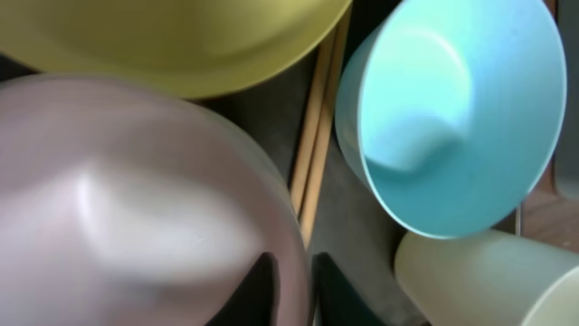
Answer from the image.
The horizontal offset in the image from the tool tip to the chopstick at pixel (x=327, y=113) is 2.0 centimetres right.
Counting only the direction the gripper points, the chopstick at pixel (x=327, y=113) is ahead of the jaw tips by 8.3 centimetres.
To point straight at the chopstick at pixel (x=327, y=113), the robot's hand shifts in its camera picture up.
